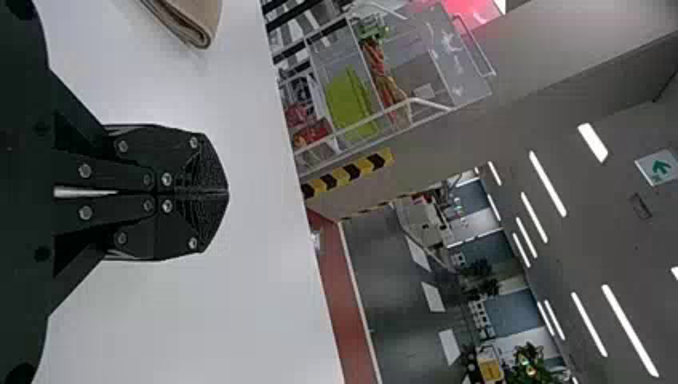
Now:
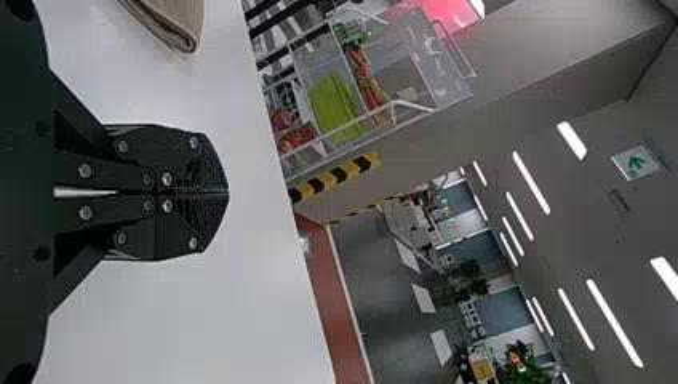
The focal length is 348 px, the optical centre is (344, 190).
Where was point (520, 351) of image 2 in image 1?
[529, 353]
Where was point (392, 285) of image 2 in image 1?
[402, 283]
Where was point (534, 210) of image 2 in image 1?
[550, 212]
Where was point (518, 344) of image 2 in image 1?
[528, 347]
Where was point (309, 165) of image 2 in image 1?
[322, 161]
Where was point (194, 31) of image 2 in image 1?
[209, 25]
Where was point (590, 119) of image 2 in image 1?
[613, 120]
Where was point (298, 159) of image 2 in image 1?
[311, 155]
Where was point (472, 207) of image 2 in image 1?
[485, 206]
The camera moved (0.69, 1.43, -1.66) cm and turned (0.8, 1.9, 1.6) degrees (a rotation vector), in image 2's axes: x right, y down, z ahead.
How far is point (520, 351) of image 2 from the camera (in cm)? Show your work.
In image 1: (529, 353)
Lens distortion: small
Corrected for the turn = (529, 353) rotated by (-0.8, -1.9, -1.6) degrees = (520, 351)
Disparity in x = 520 - 520 = 0 px, too small to triangulate
Depth by eye ≈ 892.3 cm
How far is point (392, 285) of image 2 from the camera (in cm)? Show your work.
In image 1: (402, 283)
Lens distortion: small
Corrected for the turn = (402, 283) rotated by (-0.8, -1.9, -1.6) degrees = (393, 286)
Disparity in x = 393 - 392 = 1 px, too small to triangulate
Depth by eye ≈ 510.4 cm
